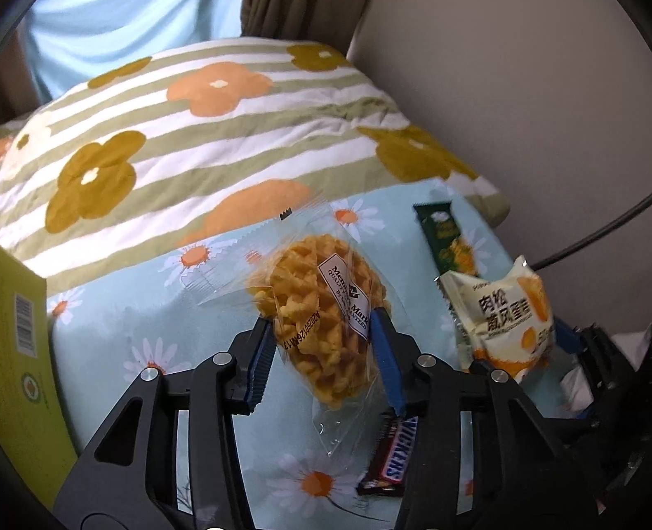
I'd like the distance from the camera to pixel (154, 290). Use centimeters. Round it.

16 cm

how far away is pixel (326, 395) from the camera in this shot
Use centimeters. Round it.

10 cm

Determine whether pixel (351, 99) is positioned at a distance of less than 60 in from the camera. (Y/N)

Y

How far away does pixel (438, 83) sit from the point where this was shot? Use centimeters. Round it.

61 cm

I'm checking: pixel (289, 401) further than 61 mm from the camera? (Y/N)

Y

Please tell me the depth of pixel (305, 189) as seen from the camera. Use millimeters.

410 mm

